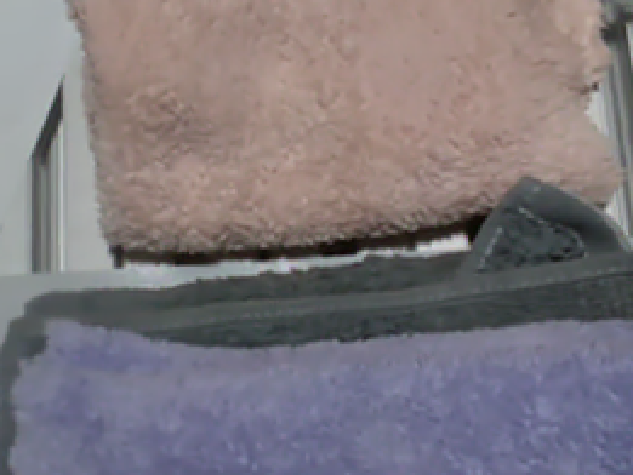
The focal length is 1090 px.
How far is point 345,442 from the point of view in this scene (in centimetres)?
24.5

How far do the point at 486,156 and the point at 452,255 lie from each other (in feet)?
0.098

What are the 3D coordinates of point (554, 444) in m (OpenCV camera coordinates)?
(0.052, 0.046, 0.246)

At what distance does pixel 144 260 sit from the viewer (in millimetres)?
342

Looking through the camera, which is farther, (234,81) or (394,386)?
(234,81)

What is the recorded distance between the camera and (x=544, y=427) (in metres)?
0.246

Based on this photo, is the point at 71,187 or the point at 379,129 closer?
the point at 379,129

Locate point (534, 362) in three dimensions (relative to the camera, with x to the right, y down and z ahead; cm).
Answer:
(4.9, 2.8, 25.2)

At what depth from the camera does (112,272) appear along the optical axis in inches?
13.40

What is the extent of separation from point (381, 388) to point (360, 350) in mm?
19

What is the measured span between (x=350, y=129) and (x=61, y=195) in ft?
0.317

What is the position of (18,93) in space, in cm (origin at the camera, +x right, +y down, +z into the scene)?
(-9.8, -4.8, 35.7)

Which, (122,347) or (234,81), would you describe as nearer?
(122,347)

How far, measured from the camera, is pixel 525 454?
24.6cm

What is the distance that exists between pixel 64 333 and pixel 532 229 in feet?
0.423

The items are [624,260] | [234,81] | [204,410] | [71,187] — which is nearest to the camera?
[204,410]

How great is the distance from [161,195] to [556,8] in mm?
133

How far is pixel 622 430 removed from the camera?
24.5cm

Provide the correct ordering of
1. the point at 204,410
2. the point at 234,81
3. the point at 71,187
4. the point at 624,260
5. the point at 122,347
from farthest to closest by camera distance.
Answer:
the point at 71,187 > the point at 234,81 > the point at 624,260 > the point at 122,347 > the point at 204,410

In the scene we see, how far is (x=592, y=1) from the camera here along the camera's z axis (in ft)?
1.160

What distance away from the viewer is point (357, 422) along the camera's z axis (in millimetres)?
246

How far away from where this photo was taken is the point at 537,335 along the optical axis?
0.872 ft
